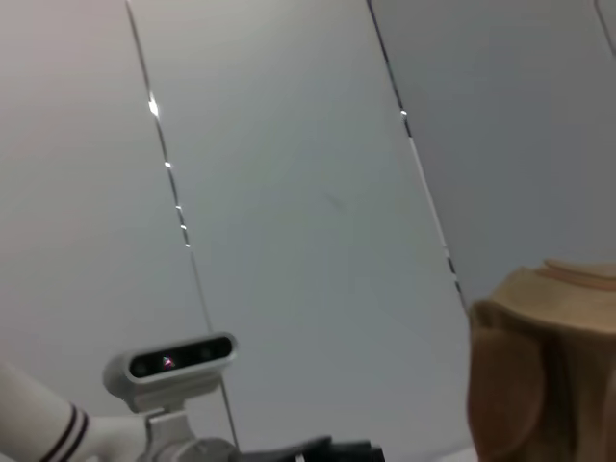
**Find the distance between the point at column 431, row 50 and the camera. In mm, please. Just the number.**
924

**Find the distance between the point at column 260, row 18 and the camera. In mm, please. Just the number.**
1004

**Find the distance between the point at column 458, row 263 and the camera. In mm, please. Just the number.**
970

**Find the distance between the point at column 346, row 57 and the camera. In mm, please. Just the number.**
1026

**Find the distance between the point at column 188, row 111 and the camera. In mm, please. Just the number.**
929

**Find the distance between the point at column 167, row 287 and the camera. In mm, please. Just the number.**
856

